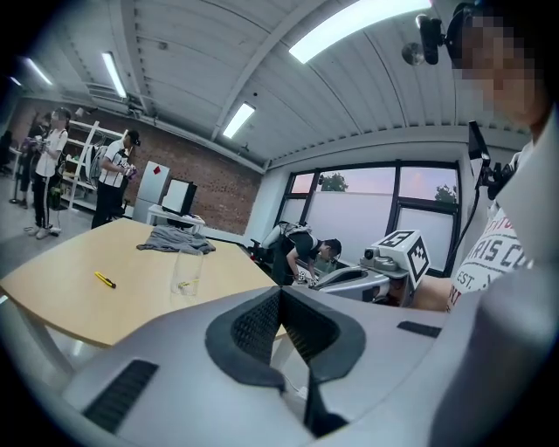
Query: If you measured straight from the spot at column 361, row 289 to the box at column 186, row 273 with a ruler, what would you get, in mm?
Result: 508
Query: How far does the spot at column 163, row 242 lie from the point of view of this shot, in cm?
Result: 60.9
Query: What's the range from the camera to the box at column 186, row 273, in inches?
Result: 15.4
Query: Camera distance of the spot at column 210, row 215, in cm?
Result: 369.6
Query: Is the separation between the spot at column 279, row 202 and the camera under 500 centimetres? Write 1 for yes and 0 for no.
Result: 1
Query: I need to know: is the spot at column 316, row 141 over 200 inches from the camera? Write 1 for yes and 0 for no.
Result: 0
